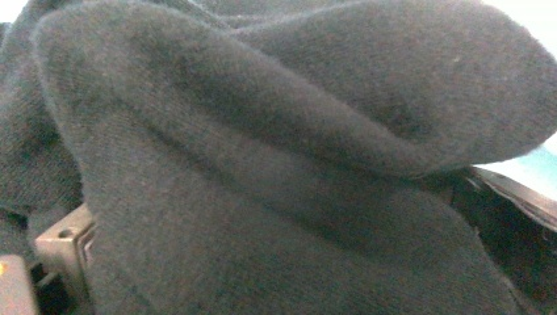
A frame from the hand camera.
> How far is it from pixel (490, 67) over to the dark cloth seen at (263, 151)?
I'd say 56 mm.
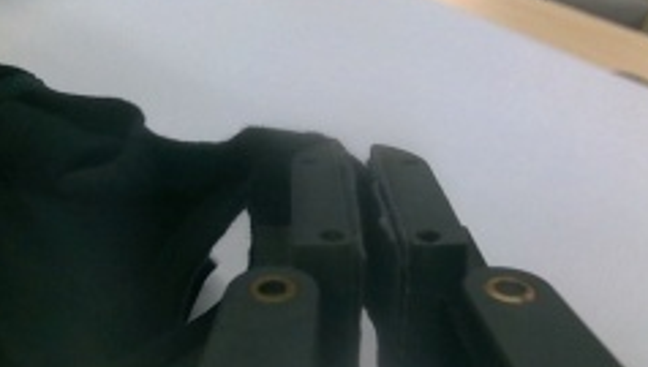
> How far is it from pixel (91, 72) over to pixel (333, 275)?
I'd say 299 mm.
